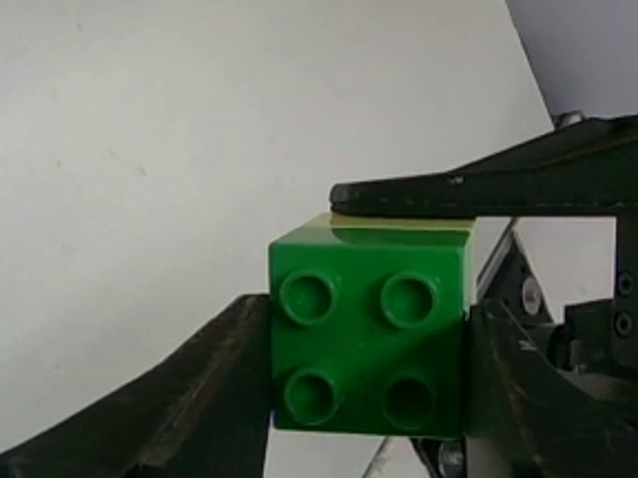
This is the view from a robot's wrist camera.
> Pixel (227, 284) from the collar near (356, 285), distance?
I don't see the collar anywhere in the frame.
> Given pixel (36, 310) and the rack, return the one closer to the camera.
There isn't a rack in this view.
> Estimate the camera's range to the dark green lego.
Around 13.5 centimeters.
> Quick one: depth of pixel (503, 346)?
The depth is 11.7 centimeters.
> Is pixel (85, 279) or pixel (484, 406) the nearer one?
Pixel (484, 406) is closer to the camera.
